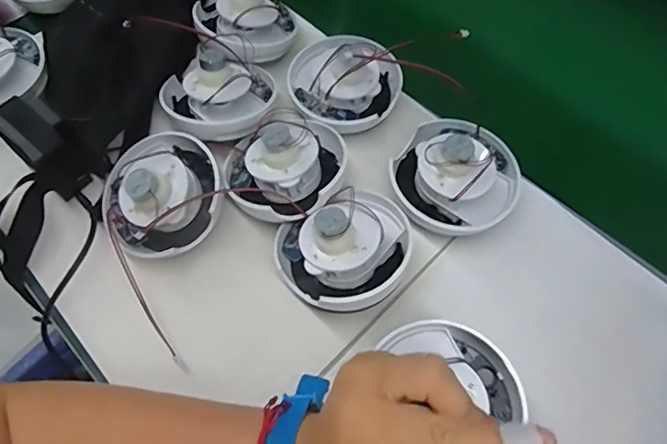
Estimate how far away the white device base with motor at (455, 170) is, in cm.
43.6
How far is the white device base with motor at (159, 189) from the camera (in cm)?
43.8
